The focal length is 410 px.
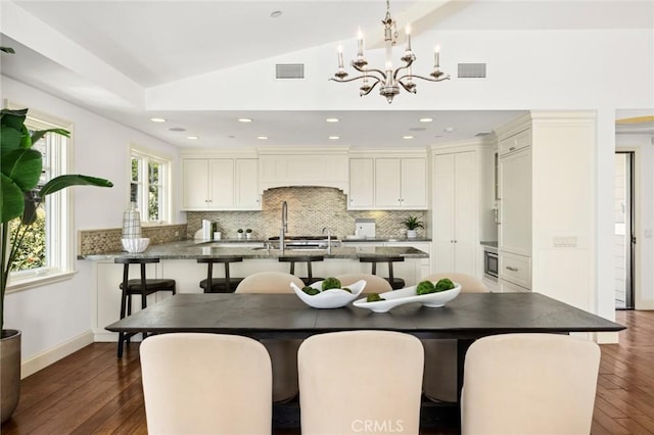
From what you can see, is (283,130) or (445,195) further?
(445,195)

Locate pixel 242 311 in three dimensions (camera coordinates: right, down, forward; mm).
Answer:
(-454, 509, 2213)

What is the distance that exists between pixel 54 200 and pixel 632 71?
18.5ft

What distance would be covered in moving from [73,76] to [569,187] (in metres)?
4.59

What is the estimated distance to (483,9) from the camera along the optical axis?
359cm

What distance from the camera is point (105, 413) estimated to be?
270 centimetres

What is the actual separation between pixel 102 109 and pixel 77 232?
1243 millimetres

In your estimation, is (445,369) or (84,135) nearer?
(445,369)

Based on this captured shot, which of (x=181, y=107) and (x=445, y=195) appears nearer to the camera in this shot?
(x=181, y=107)

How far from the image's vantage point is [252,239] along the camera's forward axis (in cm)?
663

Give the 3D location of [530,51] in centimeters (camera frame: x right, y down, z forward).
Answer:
(200, -163, 403)

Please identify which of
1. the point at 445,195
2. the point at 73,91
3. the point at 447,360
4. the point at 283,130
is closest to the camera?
the point at 447,360

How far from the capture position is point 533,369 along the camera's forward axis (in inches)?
61.3

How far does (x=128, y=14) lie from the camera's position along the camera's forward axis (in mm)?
2889

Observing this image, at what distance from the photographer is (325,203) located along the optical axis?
275 inches

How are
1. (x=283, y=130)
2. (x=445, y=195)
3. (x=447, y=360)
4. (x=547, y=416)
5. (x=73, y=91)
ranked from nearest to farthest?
(x=547, y=416)
(x=447, y=360)
(x=73, y=91)
(x=283, y=130)
(x=445, y=195)

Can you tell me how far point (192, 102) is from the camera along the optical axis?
413 cm

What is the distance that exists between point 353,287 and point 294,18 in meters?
2.28

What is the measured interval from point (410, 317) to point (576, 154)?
124 inches

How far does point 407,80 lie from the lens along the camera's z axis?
4.09 meters

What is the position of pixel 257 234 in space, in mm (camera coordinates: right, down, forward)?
(-1187, 286, 6969)

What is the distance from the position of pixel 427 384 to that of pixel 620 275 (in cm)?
507

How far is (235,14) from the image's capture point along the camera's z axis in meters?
3.12
